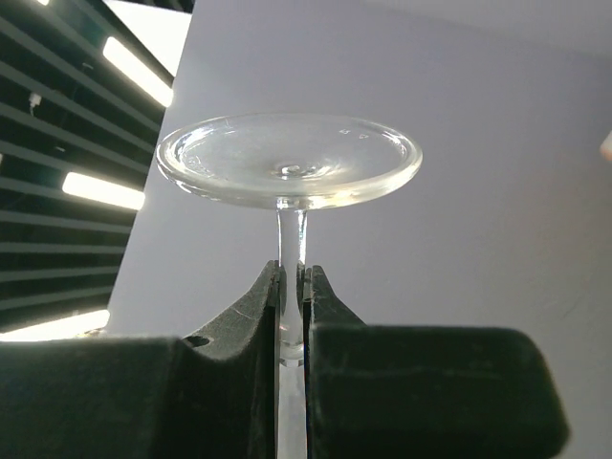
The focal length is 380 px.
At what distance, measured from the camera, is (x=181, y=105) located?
2.177 feet

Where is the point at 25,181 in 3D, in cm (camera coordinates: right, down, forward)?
(-140.3, -22.2, 181.2)

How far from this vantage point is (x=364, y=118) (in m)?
0.61

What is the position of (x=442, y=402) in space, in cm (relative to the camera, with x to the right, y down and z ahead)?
(1.0, 1.4, 3.0)

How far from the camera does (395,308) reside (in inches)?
23.66

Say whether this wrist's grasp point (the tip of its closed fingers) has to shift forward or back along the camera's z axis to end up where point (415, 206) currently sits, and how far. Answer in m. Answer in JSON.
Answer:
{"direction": "forward", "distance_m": 0.449}

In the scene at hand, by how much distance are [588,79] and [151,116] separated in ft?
8.44

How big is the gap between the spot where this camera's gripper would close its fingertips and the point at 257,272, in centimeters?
50.0

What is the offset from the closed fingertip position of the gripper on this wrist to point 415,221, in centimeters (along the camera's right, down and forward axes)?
(16.6, -2.6, 44.9)

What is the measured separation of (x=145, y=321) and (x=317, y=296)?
0.65 m

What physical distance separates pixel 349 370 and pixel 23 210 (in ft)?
7.65

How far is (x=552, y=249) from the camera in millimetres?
568

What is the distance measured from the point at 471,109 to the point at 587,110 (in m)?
0.17

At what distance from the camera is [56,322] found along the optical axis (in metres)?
2.36

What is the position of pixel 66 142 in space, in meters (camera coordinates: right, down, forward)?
(-1.306, -0.449, 1.970)

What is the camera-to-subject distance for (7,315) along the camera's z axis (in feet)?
6.53

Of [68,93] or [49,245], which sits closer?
[68,93]

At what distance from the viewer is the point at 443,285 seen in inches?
23.25

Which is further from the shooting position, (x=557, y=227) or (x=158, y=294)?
(x=158, y=294)

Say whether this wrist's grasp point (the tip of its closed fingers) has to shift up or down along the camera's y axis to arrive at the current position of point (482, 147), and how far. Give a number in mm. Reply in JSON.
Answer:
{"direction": "up", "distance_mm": 141}

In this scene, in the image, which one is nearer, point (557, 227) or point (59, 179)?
point (557, 227)

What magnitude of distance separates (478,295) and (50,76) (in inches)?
81.87

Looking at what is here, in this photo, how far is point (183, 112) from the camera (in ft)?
2.17

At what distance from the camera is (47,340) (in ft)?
0.11

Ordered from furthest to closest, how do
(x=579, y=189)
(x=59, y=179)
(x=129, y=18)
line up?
(x=59, y=179) → (x=129, y=18) → (x=579, y=189)

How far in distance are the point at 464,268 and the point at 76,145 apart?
217.4 cm

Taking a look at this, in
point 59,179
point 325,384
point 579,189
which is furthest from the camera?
point 59,179
